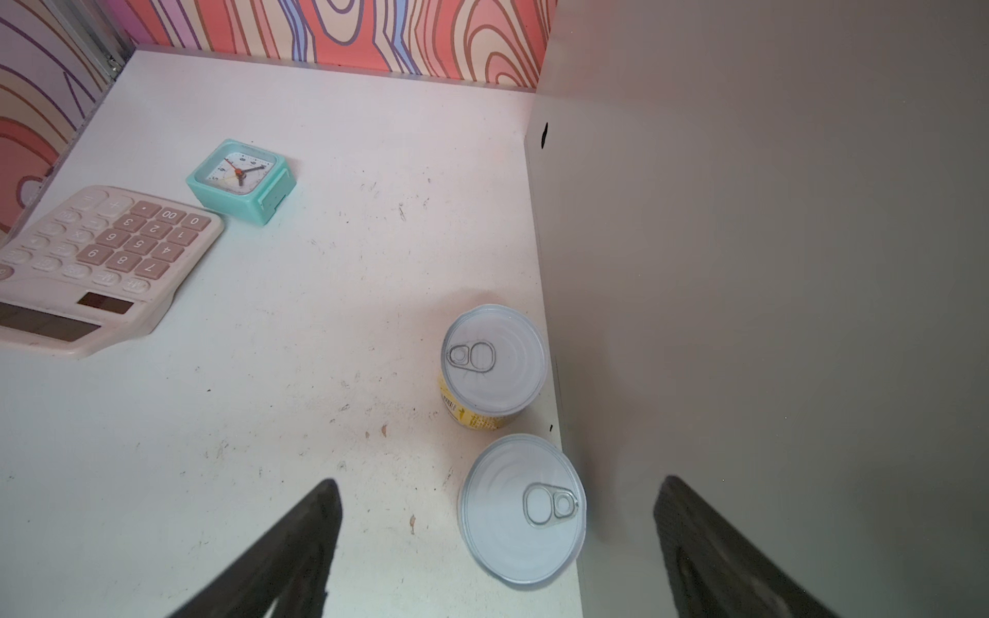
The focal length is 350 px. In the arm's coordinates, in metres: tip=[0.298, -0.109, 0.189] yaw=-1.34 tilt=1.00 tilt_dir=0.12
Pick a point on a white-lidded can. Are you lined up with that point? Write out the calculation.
White-lidded can: at (522, 509)
Where the gripper would land if lowered straight down: (458, 511)
Error right in the image ≈ 0.036 m
Error up in the image ≈ 0.002 m
Image right, in the arm's axes = (cos(yaw), sin(yaw)) = (cos(-1.34), sin(-1.34)) = (0.229, -0.973)
Image up, in the arm's axes = (-sin(yaw), cos(yaw)) = (0.973, 0.229)
Move = error right × image right + error up × image up = 0.036 × (0.229, -0.973) + 0.002 × (0.973, 0.229) = (0.010, -0.035) m
New position = tip + move = (0.298, -0.109) + (0.010, -0.035) = (0.308, -0.144) m
Distance to move = √(0.010² + (-0.035)²) = 0.036 m
Lined up (within 0.02 m)? 0.036 ≥ 0.02, so no
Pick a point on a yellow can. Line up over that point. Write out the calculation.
Yellow can: at (492, 358)
Where the gripper would land if lowered straight down: (458, 511)
Error right in the image ≈ 0.019 m
Error up in the image ≈ 0.086 m
Image right, in the arm's axes = (cos(yaw), sin(yaw)) = (cos(-1.34), sin(-1.34)) = (0.229, -0.973)
Image up, in the arm's axes = (-sin(yaw), cos(yaw)) = (0.973, 0.229)
Move = error right × image right + error up × image up = 0.019 × (0.229, -0.973) + 0.086 × (0.973, 0.229) = (0.088, 0.001) m
New position = tip + move = (0.298, -0.109) + (0.088, 0.001) = (0.386, -0.108) m
Distance to move = √(0.088² + 0.001²) = 0.088 m
Lined up before moving (within 0.02 m)? 0.088 ≥ 0.02, so no
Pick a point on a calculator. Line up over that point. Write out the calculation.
Calculator: at (97, 268)
Where the gripper would land if lowered straight down: (458, 511)
Error right in the image ≈ -0.278 m
Error up in the image ≈ 0.154 m
Image right, in the arm's axes = (cos(yaw), sin(yaw)) = (cos(-1.34), sin(-1.34)) = (0.229, -0.973)
Image up, in the arm's axes = (-sin(yaw), cos(yaw)) = (0.973, 0.229)
Move = error right × image right + error up × image up = -0.278 × (0.229, -0.973) + 0.154 × (0.973, 0.229) = (0.086, 0.306) m
New position = tip + move = (0.298, -0.109) + (0.086, 0.306) = (0.384, 0.197) m
Distance to move = √(0.086² + 0.306²) = 0.318 m
Lined up before moving (within 0.02 m)? 0.318 ≥ 0.02, so no
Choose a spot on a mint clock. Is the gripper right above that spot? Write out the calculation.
Mint clock: at (241, 179)
Where the gripper would land if lowered straight down: (458, 511)
Error right in the image ≈ -0.207 m
Error up in the image ≈ 0.249 m
Image right, in the arm's axes = (cos(yaw), sin(yaw)) = (cos(-1.34), sin(-1.34)) = (0.229, -0.973)
Image up, in the arm's axes = (-sin(yaw), cos(yaw)) = (0.973, 0.229)
Move = error right × image right + error up × image up = -0.207 × (0.229, -0.973) + 0.249 × (0.973, 0.229) = (0.195, 0.258) m
New position = tip + move = (0.298, -0.109) + (0.195, 0.258) = (0.493, 0.149) m
Distance to move = √(0.195² + 0.258²) = 0.323 m
Lined up (within 0.02 m)? 0.323 ≥ 0.02, so no
